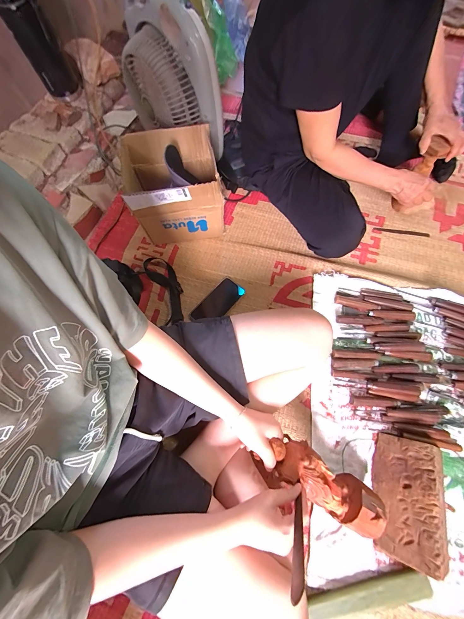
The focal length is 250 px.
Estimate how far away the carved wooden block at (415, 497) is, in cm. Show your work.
Edges: (407, 438), (413, 569)
Real size across the line of sight ≈ 25.1 cm
Apparent size = √((413 − 407)² + (569 − 438)²) = 131 px
Distance = focal length × real size ÷ apparent size = 250 × 25.1 ÷ 131 = 47.9 cm
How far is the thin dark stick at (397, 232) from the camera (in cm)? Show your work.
Edges: (372, 228), (430, 235)
Real size across the line of sight ≈ 18.0 cm
Apparent size = √((430 − 372)² + (235 − 228)²) = 58 px
Distance = focal length × real size ÷ apparent size = 250 × 18.0 ÷ 58 = 77.6 cm
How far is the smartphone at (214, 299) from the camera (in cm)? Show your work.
Edges: (191, 320), (231, 280)
Real size across the line of sight ≈ 16.0 cm
Apparent size = √((231 − 191)² + (320 − 280)²) = 57 px
Distance = focal length × real size ÷ apparent size = 250 × 16.0 ÷ 57 = 70.2 cm
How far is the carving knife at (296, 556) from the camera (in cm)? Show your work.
Edges: (298, 496), (297, 604)
Real size across the line of sight ≈ 13.6 cm
Apparent size = √((298 − 297)² + (604 − 496)²) = 108 px
Distance = focal length × real size ÷ apparent size = 250 × 13.6 ÷ 108 = 31.5 cm
